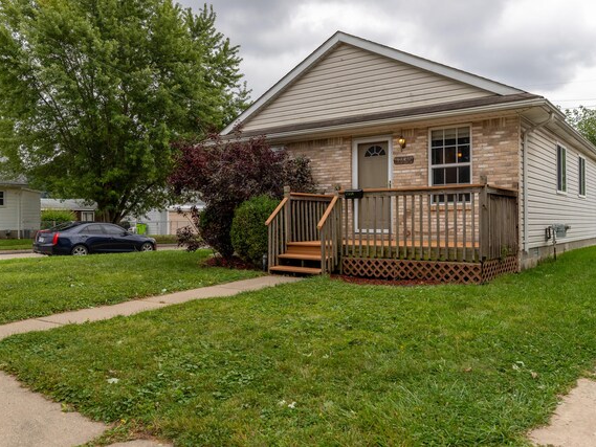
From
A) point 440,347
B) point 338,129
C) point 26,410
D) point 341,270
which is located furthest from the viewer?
point 338,129

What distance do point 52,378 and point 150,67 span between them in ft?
68.5

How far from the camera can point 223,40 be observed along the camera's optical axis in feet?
87.4

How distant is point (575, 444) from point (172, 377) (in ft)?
8.48

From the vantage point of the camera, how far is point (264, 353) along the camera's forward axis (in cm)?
402

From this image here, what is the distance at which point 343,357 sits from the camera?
12.6 ft

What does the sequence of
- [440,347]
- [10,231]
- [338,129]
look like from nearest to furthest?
[440,347] → [338,129] → [10,231]

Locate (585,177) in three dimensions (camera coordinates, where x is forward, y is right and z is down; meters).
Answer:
(16.25, 9.74, -1.56)

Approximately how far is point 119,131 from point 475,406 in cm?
2111

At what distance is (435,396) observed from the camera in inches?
120

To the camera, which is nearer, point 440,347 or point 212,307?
point 440,347

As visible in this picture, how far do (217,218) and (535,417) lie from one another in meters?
8.55

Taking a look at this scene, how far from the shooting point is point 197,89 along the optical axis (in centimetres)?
2253

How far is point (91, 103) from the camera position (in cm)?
2099

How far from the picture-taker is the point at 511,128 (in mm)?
9115

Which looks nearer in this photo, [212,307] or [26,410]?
[26,410]

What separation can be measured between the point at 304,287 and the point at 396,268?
1929 mm

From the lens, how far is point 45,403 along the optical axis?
3209mm

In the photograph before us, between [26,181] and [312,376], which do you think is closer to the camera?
[312,376]

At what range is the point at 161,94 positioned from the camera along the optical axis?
2120 centimetres

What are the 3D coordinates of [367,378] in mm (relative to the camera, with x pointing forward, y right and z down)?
(3400, 492, 1102)

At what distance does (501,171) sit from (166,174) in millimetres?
16750

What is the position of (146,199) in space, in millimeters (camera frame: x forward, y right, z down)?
(25317, -8055, -1279)
